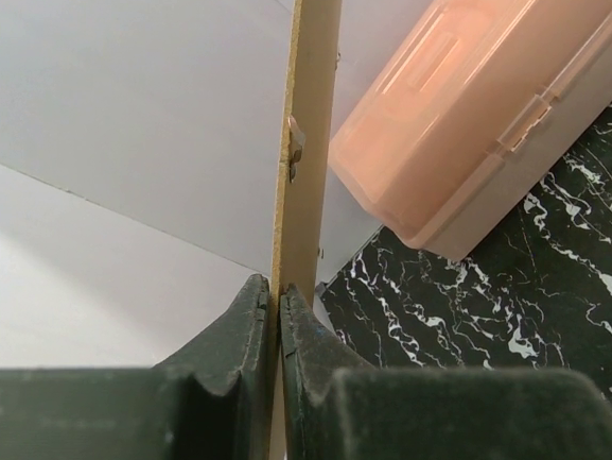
Query: The spot at 588,20 and the spot at 67,230: which of them is farther from the lens?
Result: spot at 67,230
Query: The spot at 104,358 and the spot at 345,172: which of them is farther from the lens?
Result: spot at 345,172
Query: What's the distance to the spot at 604,225 from the camera position, in m? Digits only.
Result: 0.569
